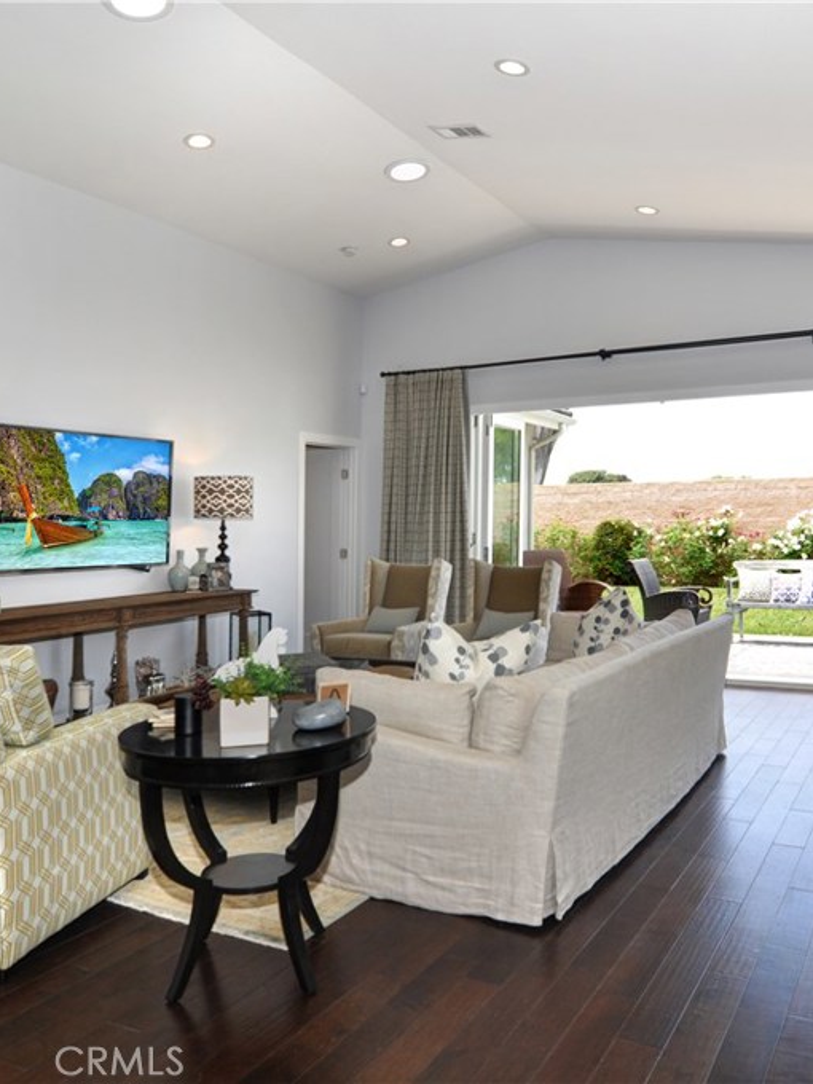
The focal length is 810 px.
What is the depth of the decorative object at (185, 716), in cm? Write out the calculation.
Opposite edges: (186, 692), (187, 740)
Physical size ≈ 13.9 cm
Size in the image = √((187 − 186)² + (740 − 692)²) = 48 px
Distance from the camera = focal length × physical size ÷ size in the image = 810 × 13.9 ÷ 48 = 234.6 cm
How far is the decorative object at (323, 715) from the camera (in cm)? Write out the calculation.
Opposite edges: (292, 719), (348, 709)
Physical size ≈ 17.3 cm
Size in the image = √((348 − 292)² + (719 − 709)²) = 57 px
Distance from the camera = focal length × physical size ÷ size in the image = 810 × 17.3 ÷ 57 = 245.8 cm
